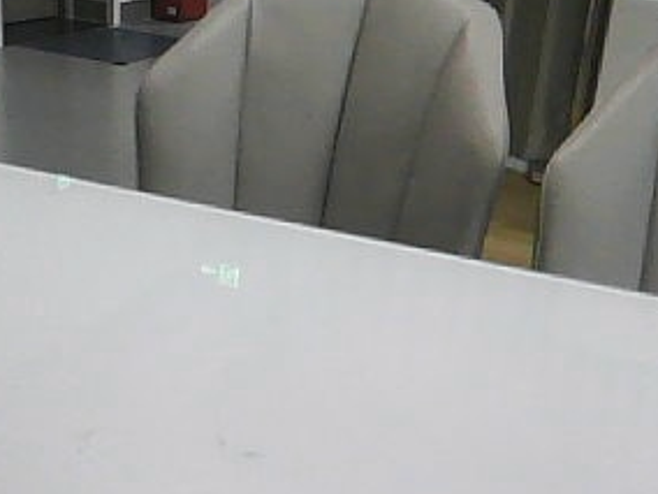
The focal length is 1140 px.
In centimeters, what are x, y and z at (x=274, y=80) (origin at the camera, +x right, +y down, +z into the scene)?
(-6.9, -21.0, 147.4)

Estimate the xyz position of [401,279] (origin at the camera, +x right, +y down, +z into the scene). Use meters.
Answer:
(0.058, 0.026, 0.911)

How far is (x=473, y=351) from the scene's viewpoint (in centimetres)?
79.0

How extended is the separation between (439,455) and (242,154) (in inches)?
35.17

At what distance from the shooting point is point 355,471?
618mm

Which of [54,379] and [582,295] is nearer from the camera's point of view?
[54,379]

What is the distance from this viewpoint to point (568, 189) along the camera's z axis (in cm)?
126.4

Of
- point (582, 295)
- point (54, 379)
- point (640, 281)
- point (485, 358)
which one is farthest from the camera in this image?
point (640, 281)

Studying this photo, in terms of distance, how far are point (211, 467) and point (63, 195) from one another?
485mm

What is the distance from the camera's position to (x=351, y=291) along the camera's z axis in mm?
880

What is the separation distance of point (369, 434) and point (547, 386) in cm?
15.0

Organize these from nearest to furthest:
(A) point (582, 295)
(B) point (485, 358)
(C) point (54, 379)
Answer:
(C) point (54, 379) < (B) point (485, 358) < (A) point (582, 295)

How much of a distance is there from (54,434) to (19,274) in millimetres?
252

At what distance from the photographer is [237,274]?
0.890 meters

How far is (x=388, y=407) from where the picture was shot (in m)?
0.698

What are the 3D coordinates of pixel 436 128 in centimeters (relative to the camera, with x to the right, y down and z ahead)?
(12.9, -14.0, 137.7)

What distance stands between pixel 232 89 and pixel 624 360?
0.796 metres

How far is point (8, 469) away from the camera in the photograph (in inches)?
23.08

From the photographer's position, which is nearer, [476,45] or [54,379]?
[54,379]

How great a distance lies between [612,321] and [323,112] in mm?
692

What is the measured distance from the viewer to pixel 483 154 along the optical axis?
1315 millimetres

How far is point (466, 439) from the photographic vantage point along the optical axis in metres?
0.668
